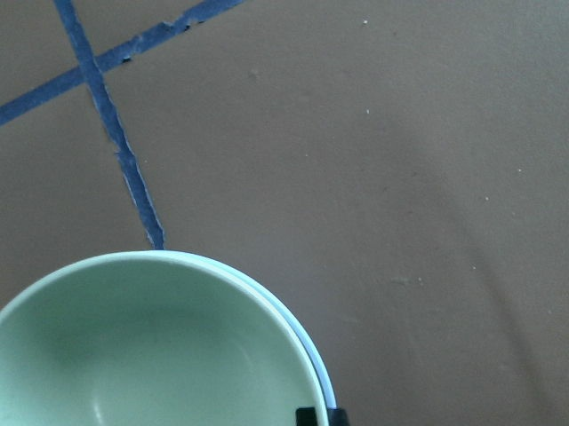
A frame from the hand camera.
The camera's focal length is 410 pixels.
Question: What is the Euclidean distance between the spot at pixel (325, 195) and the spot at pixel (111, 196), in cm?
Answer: 11.5 centimeters

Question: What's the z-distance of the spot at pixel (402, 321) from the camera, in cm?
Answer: 20.1 centimeters

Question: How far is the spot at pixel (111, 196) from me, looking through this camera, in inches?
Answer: 8.7 inches

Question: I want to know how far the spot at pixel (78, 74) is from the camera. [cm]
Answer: 22.3 centimeters

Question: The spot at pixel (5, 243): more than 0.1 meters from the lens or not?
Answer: yep

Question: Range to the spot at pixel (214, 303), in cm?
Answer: 18.9 centimeters

